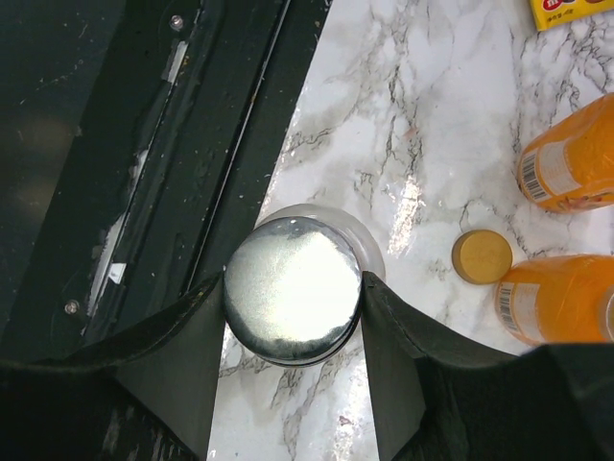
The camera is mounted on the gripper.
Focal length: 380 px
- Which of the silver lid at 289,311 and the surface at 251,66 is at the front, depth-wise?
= silver lid at 289,311
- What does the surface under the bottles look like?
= White marble with grey veins
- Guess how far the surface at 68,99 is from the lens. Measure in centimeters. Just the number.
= 30.4
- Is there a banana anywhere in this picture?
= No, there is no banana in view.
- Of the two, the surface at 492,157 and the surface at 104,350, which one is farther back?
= surface at 492,157
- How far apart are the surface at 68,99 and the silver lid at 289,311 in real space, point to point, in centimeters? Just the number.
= 29.1
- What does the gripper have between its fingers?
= It has a round object with a shiny silver top between its fingers.
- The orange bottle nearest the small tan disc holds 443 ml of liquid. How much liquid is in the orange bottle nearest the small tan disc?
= 443 ml
